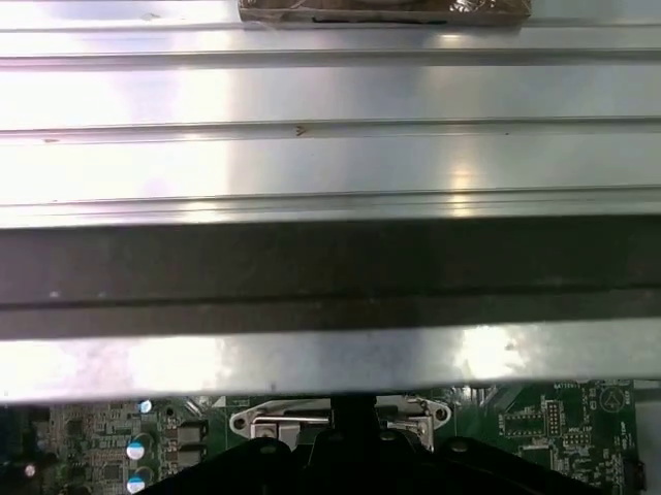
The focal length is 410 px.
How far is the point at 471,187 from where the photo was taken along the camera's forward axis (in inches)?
9.14

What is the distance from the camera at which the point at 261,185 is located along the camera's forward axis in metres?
0.23

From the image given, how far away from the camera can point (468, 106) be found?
0.23m

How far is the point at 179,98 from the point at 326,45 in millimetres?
86

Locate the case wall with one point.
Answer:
(331,279)

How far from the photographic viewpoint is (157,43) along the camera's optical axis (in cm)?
21.9

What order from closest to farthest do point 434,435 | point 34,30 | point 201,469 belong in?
point 201,469
point 434,435
point 34,30

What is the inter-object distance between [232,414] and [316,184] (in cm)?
12.5

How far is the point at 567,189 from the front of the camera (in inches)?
9.22

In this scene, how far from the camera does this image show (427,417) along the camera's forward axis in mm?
187

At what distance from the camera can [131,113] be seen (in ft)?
0.72

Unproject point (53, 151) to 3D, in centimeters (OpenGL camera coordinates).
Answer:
(-14.9, 5.5, -21.9)

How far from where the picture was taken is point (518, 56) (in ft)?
0.75

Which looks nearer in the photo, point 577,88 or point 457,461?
point 457,461

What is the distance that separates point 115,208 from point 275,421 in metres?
0.14

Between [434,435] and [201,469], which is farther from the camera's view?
[434,435]

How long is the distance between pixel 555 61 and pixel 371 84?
106mm

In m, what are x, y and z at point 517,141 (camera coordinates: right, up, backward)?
(0.109, 0.063, -0.233)
